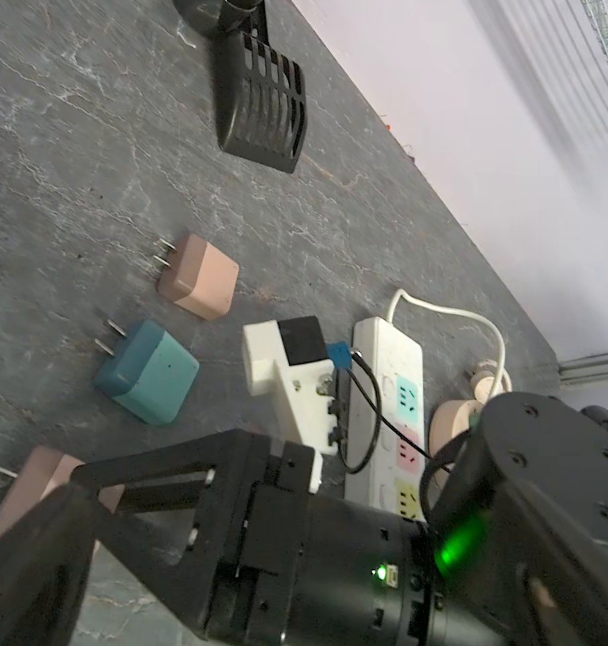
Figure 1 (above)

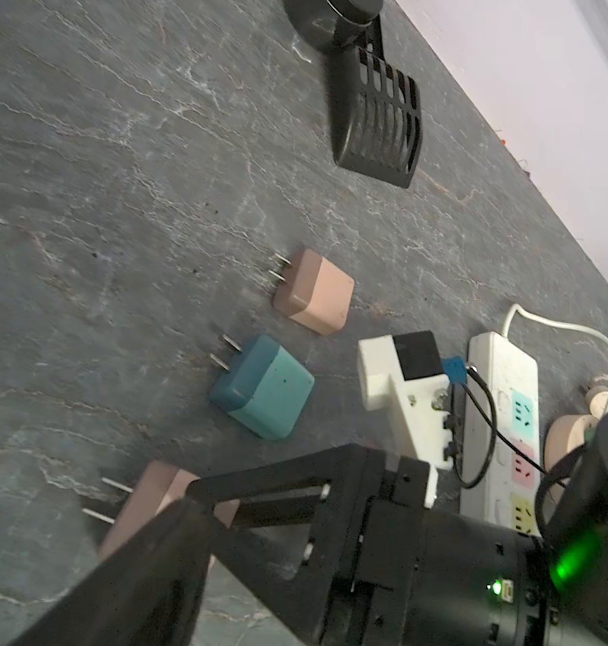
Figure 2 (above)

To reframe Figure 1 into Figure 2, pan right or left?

left

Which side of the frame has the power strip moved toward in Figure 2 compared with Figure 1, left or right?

right

